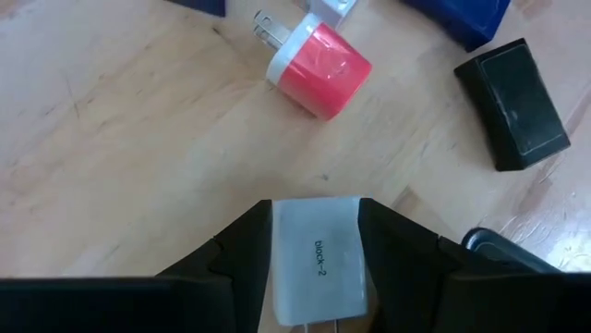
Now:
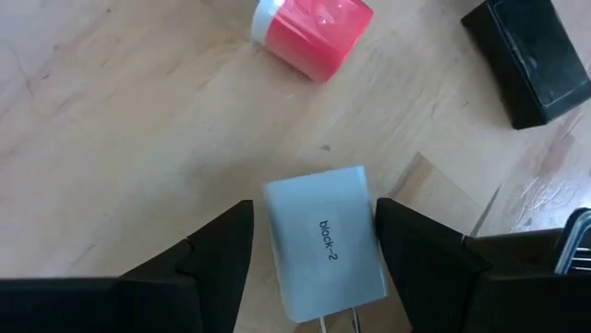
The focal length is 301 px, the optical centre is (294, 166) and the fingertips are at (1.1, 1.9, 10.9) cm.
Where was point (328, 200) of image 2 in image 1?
[324, 223]
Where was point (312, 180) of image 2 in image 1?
[313, 204]
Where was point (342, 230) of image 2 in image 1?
[333, 250]
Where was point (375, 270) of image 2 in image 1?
[356, 287]
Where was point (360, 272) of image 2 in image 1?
[344, 288]
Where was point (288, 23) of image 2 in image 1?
[299, 71]
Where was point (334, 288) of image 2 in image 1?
[320, 299]
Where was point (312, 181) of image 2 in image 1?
[313, 205]
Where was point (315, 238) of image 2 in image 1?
[309, 254]
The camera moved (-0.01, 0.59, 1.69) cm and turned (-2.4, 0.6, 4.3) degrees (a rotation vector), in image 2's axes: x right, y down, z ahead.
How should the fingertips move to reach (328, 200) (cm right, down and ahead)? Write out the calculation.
Match in image 1: (324, 223)
Lens distortion: small
Corrected for the turn = (324, 223) rotated by (2.4, -0.6, -4.3) degrees = (324, 208)
Disparity in y = 208 − 200 = 8 px, too small to triangulate
Estimated depth ≈ 10.2 cm
Right of the camera = (x − centre x) × depth / focal length = (328 − 294) × 10.2 / 301 = 1.2 cm
Down from the camera = (y − centre y) × depth / focal length = (200 − 166) × 10.2 / 301 = 1.2 cm
Offset = (right, down, depth) − fingertips = (1.2, 1.2, 10.2) − (1.1, 1.9, 10.9) = (0.1, -0.7, -0.7) cm
Between the fingers? yes
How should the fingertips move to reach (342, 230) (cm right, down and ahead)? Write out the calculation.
Match in image 1: (333, 250)
Lens distortion: small
Corrected for the turn = (333, 250) rotated by (2.4, -0.6, -4.3) degrees = (335, 233)
Disparity in x = 335 − 342 = -7 px, too small to triangulate
Estimated depth ≈ 10.2 cm
Right of the camera = (x − centre x) × depth / focal length = (342 − 294) × 10.2 / 301 = 1.6 cm
Down from the camera = (y − centre y) × depth / focal length = (230 − 166) × 10.2 / 301 = 2.2 cm
Offset = (right, down, depth) − fingertips = (1.6, 2.2, 10.2) − (1.1, 1.9, 10.9) = (0.5, 0.3, -0.7) cm
Between the fingers? yes
